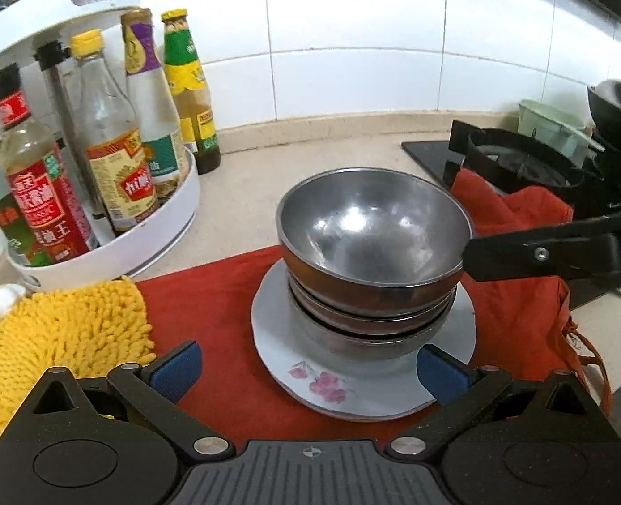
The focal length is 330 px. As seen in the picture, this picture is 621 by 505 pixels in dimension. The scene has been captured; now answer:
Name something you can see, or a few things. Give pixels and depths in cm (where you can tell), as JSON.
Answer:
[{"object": "yellow shaggy mat", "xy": [57, 324]}, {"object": "red cloth", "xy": [214, 306], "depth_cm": 30.1}, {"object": "gas stove", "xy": [536, 163]}]

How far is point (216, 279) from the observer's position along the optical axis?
0.33 meters

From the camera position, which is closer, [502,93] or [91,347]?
[91,347]

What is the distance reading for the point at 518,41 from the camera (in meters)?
0.57

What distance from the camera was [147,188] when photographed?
0.35 meters

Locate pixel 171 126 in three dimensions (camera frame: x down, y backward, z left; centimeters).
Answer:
(-16.8, -39.3, 18.2)

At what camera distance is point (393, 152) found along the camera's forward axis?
563mm

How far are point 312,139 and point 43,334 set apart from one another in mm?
547

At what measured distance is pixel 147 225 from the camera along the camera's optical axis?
0.34m

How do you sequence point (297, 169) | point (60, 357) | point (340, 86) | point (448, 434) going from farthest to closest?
point (340, 86), point (297, 169), point (60, 357), point (448, 434)

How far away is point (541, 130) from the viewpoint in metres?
0.54

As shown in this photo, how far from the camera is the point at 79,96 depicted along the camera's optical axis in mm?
286

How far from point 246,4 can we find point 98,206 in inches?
16.79

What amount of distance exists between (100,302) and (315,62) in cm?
54.5

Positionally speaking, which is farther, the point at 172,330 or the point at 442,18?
the point at 442,18

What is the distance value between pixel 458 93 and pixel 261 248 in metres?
0.60

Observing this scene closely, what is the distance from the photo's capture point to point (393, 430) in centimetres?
19.3

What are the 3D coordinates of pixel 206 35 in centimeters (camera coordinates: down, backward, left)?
(-39.2, -48.8, 18.5)
